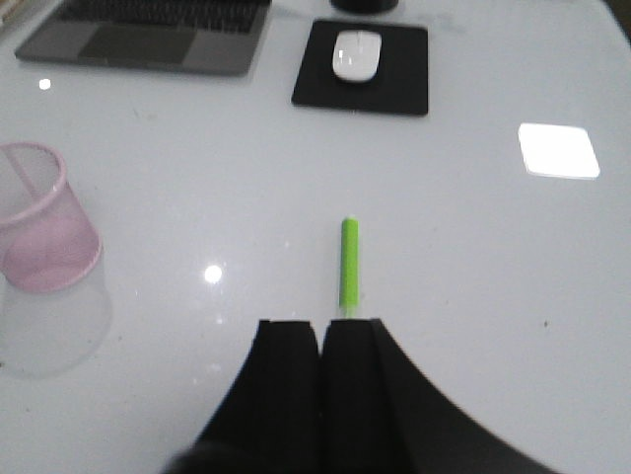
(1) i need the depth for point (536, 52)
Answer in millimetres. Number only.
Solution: 647
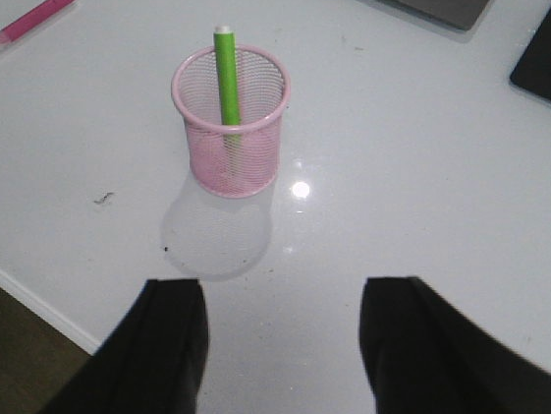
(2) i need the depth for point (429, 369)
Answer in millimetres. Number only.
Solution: 87
